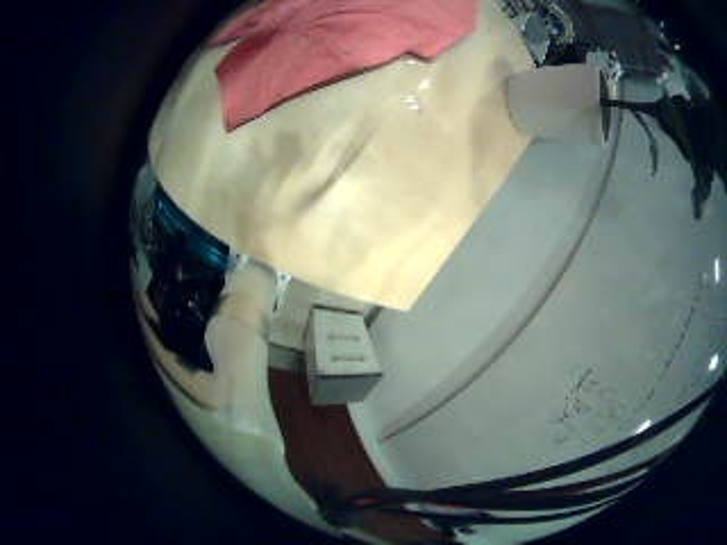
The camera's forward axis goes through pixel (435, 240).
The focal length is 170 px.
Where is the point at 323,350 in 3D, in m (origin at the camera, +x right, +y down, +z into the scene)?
(-0.648, 0.639, 0.754)

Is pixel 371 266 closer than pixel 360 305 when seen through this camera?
Yes

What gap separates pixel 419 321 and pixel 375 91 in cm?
102.4

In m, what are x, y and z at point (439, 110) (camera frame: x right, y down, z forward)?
(0.006, -0.227, 0.253)

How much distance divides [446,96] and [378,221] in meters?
0.256

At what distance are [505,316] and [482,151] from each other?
65.0cm

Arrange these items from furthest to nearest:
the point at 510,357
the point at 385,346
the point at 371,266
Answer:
the point at 385,346 → the point at 510,357 → the point at 371,266

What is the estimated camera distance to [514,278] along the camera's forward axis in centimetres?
71.1

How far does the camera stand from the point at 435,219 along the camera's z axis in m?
0.348

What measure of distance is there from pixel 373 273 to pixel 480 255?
25.59 inches

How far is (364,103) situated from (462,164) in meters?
0.210

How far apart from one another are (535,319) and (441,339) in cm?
47.1

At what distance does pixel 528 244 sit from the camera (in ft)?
2.388

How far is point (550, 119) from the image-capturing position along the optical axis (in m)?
0.253

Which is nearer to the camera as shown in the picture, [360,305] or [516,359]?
[516,359]

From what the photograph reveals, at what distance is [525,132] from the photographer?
34.6 cm

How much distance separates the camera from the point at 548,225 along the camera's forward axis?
0.695 m

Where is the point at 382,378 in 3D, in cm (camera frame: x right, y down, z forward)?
(-35.5, 92.0, 90.6)

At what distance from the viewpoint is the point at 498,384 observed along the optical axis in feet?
1.762

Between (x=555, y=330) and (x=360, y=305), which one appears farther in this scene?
(x=360, y=305)

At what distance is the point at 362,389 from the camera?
0.811 metres

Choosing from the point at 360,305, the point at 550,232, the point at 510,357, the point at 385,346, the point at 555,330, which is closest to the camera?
the point at 555,330

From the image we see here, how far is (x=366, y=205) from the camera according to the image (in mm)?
265
